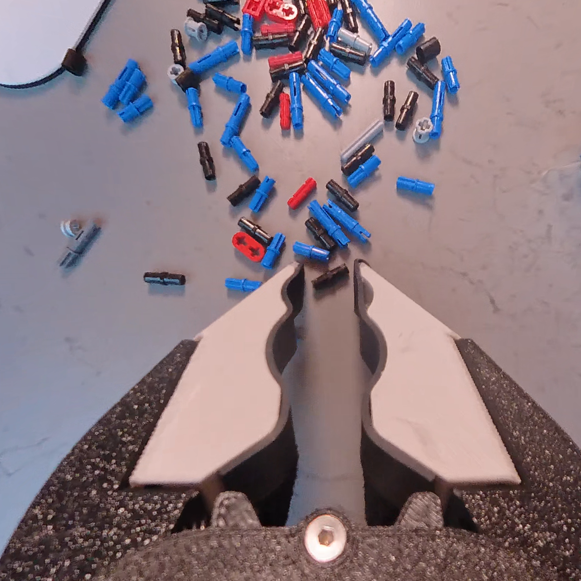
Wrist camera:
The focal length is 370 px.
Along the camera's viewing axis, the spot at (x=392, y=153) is 15.8cm out.
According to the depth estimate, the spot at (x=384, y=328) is 9.8cm from the camera.
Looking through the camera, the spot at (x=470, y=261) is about 14.5cm away.
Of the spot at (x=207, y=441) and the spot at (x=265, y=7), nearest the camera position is the spot at (x=207, y=441).
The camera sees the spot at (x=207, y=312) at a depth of 16.2cm.
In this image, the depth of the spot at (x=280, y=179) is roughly 16.6cm.
